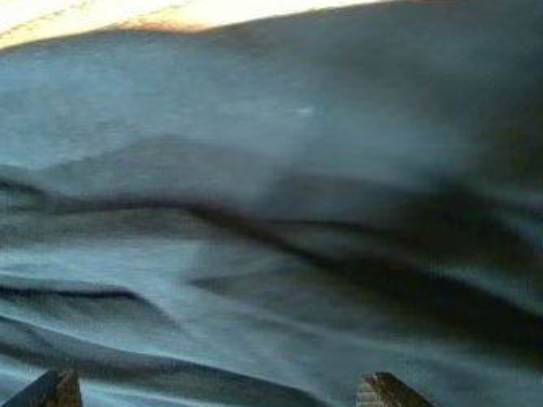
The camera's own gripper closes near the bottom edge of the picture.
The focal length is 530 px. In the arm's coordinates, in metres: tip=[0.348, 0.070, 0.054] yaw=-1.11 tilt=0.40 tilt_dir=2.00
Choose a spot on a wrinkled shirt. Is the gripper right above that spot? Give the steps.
Wrinkled shirt: at (238, 209)
Going straight down, the gripper lands at: (302, 253)
Error right in the image ≈ -0.021 m
Error up in the image ≈ 0.008 m
Image right, in the arm's axes = (cos(yaw), sin(yaw)) = (cos(-1.11), sin(-1.11)) = (0.445, -0.896)
Image up, in the arm's axes = (-sin(yaw), cos(yaw)) = (0.896, 0.445)
Move = error right × image right + error up × image up = -0.021 × (0.445, -0.896) + 0.008 × (0.896, 0.445) = (-0.002, 0.022) m
Goal = tip + move = (0.348, 0.070) + (-0.002, 0.022) = (0.346, 0.092) m
Distance to move = √((-0.002)² + 0.022²) = 0.022 m
Lined up (within 0.02 m)? 0.022 ≥ 0.02, so no
